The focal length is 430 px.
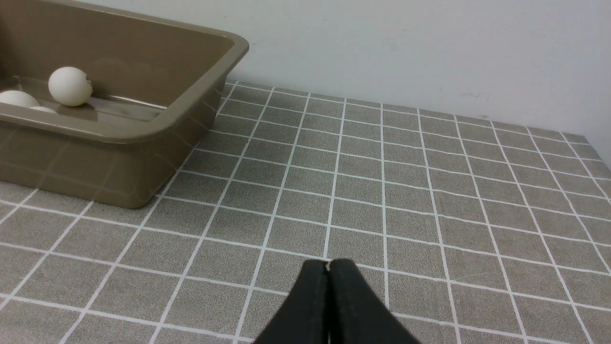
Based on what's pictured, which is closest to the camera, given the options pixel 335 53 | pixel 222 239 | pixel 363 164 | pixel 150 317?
pixel 150 317

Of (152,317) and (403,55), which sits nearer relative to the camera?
(152,317)

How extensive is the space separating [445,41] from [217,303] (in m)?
0.419

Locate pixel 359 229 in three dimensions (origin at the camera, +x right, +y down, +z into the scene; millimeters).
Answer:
(39, 43, 374)

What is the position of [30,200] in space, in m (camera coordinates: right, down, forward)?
(-0.226, 0.017, 0.347)

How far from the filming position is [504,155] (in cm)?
51.7

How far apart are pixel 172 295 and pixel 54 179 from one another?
14.1cm

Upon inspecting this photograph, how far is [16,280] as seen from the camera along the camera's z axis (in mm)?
286

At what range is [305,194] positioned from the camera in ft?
1.325

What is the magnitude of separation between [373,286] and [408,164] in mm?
188

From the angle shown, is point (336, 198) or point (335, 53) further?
point (335, 53)

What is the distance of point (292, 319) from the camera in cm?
8.5

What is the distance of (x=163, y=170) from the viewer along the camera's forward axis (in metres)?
0.365

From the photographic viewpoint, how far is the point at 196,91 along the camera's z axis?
1.103 feet

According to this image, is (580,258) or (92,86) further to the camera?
(92,86)

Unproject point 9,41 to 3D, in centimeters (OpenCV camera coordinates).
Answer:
(-33.4, -15.2, 47.4)

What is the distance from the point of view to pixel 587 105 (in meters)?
0.568

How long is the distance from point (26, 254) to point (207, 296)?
13.2 centimetres

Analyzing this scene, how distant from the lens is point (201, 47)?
45.0 cm

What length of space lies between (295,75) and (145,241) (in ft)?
1.080

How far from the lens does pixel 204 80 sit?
1.158 ft

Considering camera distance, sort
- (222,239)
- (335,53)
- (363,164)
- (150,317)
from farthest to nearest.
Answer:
(335,53) → (363,164) → (222,239) → (150,317)

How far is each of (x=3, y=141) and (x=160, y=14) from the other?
0.299 meters
